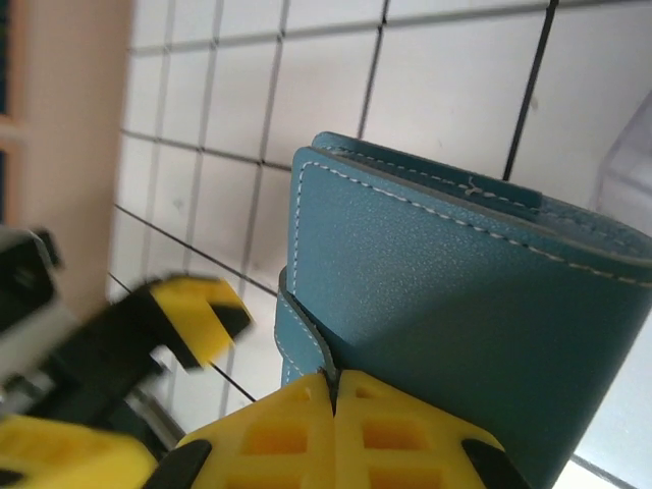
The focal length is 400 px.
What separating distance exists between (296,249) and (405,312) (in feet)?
0.109

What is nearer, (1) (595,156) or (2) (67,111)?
(1) (595,156)

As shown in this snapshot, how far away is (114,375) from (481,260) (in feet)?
0.735

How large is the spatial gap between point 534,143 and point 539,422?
16.2cm

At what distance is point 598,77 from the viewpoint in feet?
0.574

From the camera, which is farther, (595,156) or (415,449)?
(595,156)

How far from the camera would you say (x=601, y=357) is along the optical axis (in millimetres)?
61

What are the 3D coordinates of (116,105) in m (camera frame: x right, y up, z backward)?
(-0.289, 0.198, -0.551)

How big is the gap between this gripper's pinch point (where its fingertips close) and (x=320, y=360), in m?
0.009

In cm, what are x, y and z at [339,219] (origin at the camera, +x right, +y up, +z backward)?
(0.3, 0.6, -8.4)

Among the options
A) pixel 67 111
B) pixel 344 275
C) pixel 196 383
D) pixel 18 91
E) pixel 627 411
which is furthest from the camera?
pixel 67 111

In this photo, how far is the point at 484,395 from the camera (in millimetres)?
71

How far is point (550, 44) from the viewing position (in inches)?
7.37

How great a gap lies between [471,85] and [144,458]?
22.8 centimetres

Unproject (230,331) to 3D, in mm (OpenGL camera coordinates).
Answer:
(-53, -47, -226)

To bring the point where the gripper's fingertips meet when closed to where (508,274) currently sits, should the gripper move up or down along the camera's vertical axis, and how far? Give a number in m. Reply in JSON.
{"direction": "up", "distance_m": 0.030}

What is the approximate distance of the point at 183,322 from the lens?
0.234m

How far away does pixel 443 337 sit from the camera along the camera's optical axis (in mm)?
73

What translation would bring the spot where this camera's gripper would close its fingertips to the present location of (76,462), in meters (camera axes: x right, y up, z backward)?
(-0.087, -0.038, -0.042)

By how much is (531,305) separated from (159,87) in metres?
0.496

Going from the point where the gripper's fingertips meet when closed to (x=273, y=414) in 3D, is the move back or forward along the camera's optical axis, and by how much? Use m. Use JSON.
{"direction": "back", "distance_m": 0.022}

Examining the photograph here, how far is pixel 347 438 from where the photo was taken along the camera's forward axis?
6.3cm

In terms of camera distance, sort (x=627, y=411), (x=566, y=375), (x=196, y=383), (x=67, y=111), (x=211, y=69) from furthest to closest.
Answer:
1. (x=67, y=111)
2. (x=196, y=383)
3. (x=211, y=69)
4. (x=627, y=411)
5. (x=566, y=375)

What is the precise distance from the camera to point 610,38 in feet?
0.563

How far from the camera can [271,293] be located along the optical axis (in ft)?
1.078

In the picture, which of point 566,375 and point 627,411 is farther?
point 627,411

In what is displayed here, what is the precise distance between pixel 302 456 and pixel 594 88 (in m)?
0.198
